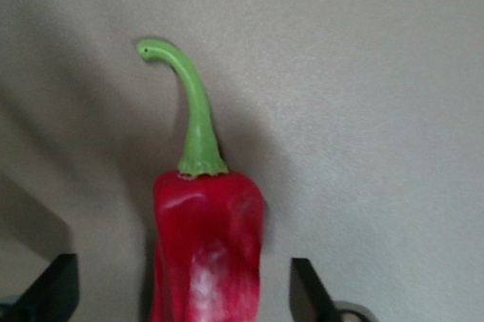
Say the depth of the pepper near column 211, row 274. (Unit: millimeters) -> I'd estimate 119 mm.
Is the green stem near column 193, row 102 less than 100 mm from where the fingers end? -> yes
Compared with the jaws, is the pepper near column 211, row 274 on the left or the right? -> Right, that's it.
